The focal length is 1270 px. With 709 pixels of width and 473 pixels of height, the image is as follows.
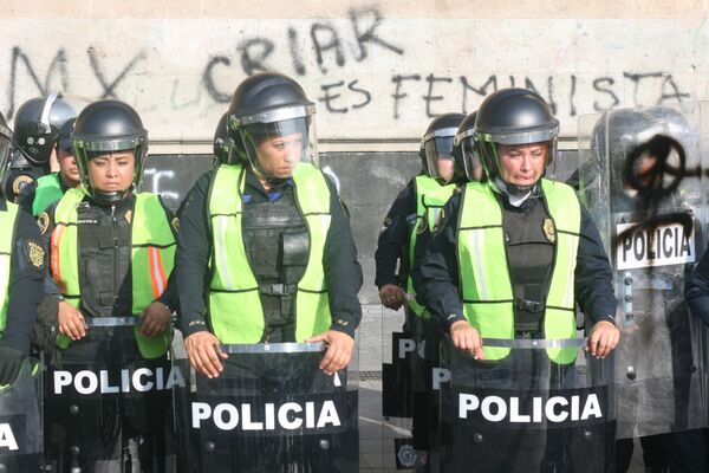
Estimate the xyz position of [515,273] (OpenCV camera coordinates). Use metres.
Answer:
(0.59, 0.14, 4.67)

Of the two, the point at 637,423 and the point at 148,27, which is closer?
the point at 637,423

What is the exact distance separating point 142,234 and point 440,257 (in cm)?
139

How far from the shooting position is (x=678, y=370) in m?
5.62

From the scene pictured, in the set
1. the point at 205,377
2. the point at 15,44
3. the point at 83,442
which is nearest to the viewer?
the point at 205,377

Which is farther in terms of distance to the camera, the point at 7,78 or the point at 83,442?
the point at 7,78

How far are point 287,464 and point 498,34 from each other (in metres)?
8.85

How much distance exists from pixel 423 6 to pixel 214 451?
8.77 metres

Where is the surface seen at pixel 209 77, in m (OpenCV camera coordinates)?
(-1.40, -1.53, 12.23)

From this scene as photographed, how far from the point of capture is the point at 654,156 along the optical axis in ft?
18.9

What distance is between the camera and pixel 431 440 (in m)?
4.76

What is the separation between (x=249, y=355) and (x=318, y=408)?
0.29 meters

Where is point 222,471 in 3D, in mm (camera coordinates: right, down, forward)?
(-437, 778, 4207)

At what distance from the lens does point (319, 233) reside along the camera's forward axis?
464cm

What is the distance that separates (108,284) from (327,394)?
4.84 feet

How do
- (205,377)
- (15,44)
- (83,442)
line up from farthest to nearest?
(15,44) → (83,442) → (205,377)

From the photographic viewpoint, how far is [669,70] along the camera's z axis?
1261 cm

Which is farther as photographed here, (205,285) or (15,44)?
(15,44)

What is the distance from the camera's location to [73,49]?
12109 mm

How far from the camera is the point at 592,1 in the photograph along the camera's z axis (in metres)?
12.5

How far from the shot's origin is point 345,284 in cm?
458

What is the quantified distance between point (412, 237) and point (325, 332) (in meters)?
2.29

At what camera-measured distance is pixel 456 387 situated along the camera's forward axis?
4.41 m
